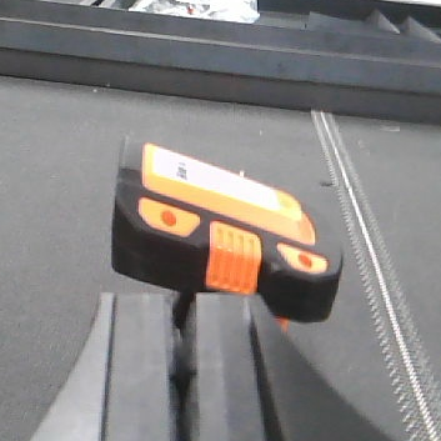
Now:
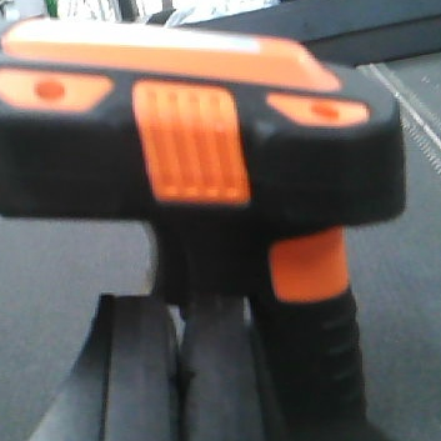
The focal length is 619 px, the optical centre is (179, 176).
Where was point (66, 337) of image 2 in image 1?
[48, 299]
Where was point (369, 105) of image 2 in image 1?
[328, 260]
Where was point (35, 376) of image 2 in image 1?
[23, 325]
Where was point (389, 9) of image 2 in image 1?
[349, 72]
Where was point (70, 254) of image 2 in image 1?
[53, 225]
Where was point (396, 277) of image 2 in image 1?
hidden
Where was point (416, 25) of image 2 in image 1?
[367, 92]
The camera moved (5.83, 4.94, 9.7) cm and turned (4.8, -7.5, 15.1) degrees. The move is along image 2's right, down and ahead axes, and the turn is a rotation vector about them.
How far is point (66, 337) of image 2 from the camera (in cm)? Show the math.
Match in image 1: (48, 299)
Lens distortion: small
Corrected for the turn = (48, 299) rotated by (-4.8, 7.5, -15.1) degrees = (171, 371)
Shift in x = 171 − 66 = 105 px
Pixels from centre = 171 − 179 = -8 px
Depth = (focal length × move right − pixels from centre × move ahead) ÷ shift = (619 × 5.83 − (-8) × 9.7) ÷ 105 = (3608.77 − (-77.6)) ÷ 105 = 3686.37 ÷ 105 = 35.1 cm
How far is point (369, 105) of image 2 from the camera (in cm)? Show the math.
Match in image 1: (328, 260)
Lens distortion: small
Corrected for the turn = (328, 260) rotated by (-4.8, 7.5, -15.1) degrees = (444, 262)
Shift in y = 262 − 105 = 157 px
Pixels from centre = 262 − 176 = 86 px
Depth = (focal length × move down − pixels from centre × move ahead) ÷ shift = (619 × 4.94 − 86 × 9.7) ÷ 157 = (3057.86 − 834.2) ÷ 157 = 2223.66 ÷ 157 = 14.2 cm
